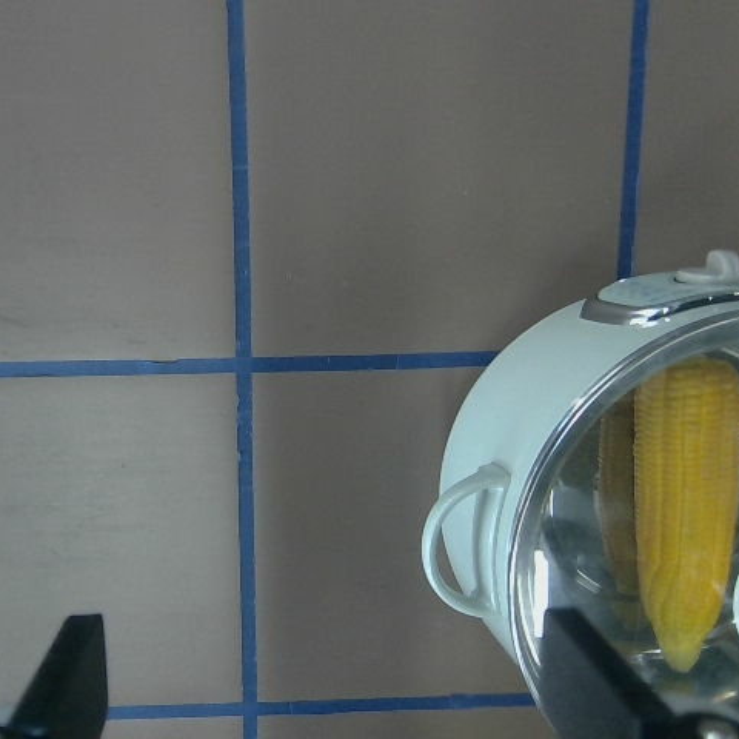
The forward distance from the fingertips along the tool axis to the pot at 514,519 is 16.4 cm.
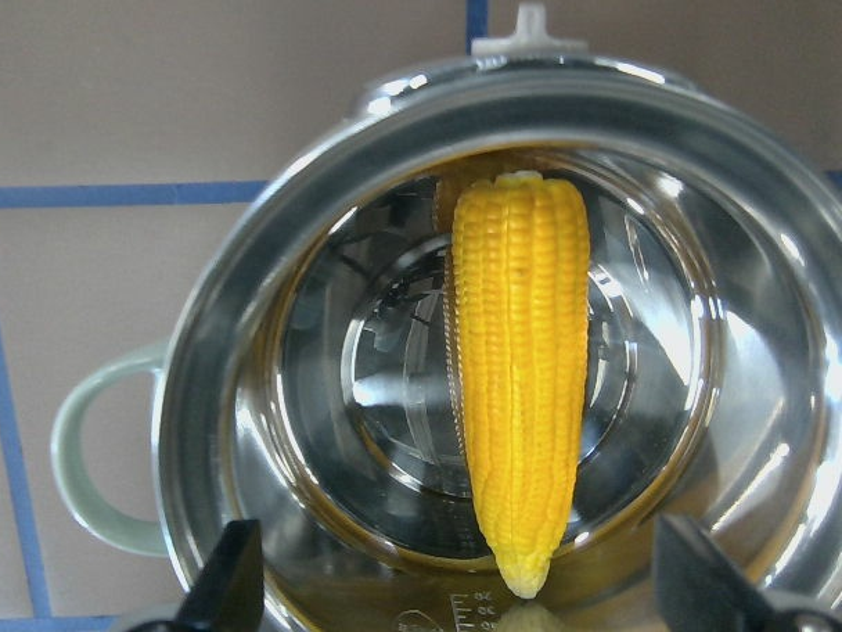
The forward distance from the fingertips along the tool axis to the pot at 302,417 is 10.6 cm.
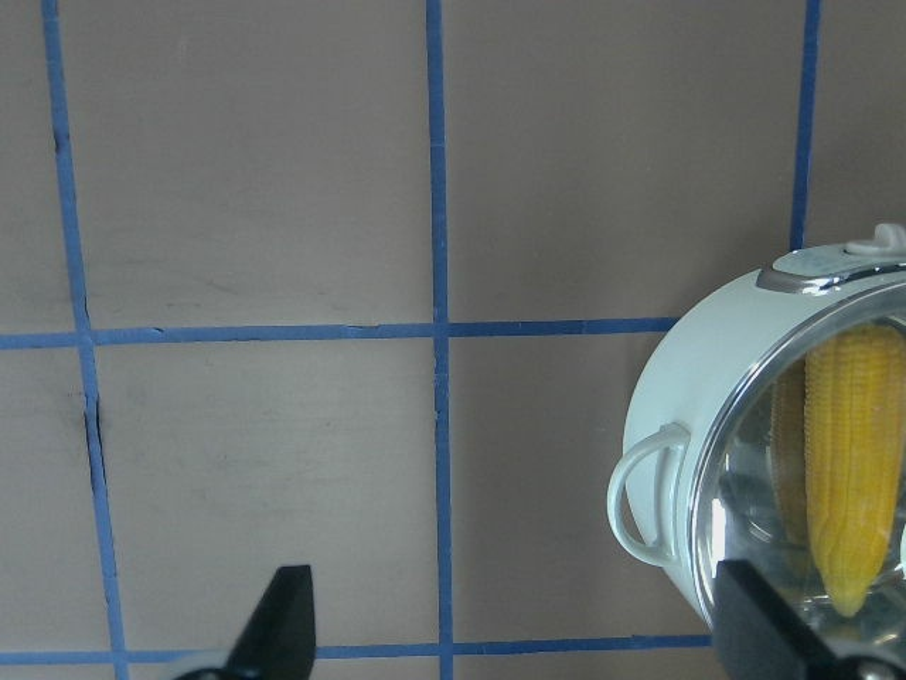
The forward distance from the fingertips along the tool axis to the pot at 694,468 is 15.9 cm.
